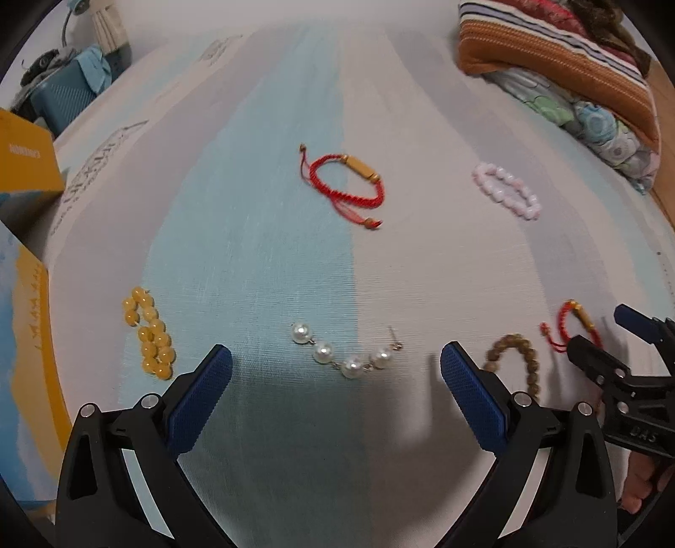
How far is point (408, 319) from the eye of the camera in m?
0.140

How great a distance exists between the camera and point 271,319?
0.452ft

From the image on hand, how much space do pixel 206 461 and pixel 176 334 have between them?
75mm

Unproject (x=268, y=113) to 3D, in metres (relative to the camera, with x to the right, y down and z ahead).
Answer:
(-0.082, -0.202, 0.267)

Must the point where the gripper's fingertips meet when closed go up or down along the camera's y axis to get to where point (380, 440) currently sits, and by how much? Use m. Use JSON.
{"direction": "down", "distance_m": 0.046}

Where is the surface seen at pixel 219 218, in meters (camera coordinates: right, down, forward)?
(-0.085, -0.043, 0.173)

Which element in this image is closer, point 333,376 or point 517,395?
point 517,395

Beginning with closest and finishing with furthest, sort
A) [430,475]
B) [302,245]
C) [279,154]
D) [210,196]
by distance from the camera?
[430,475], [302,245], [210,196], [279,154]

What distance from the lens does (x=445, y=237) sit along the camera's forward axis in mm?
171

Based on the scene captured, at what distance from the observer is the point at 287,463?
102 mm

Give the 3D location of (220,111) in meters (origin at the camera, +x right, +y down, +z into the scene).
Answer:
(-0.159, -0.229, 0.279)

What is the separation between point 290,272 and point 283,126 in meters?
0.191

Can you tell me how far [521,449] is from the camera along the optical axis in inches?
1.66

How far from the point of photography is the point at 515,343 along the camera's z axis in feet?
0.424

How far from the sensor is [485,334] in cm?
13.6

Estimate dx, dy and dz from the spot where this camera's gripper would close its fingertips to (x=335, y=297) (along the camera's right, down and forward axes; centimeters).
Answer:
(0.0, -2.3, 1.5)

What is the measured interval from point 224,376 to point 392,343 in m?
0.086

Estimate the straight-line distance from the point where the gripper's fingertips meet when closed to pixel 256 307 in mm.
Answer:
49

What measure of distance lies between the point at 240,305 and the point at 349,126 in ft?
0.731

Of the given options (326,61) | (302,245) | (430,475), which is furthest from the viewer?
(326,61)

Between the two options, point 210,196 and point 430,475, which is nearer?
point 430,475

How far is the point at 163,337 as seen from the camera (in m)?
0.125

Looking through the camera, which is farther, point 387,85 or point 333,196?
point 387,85

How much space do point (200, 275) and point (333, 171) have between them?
132mm

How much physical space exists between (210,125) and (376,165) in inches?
8.54

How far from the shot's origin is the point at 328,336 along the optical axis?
13.4 centimetres

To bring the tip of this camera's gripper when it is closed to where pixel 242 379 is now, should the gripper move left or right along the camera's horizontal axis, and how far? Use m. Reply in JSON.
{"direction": "left", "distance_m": 0.048}
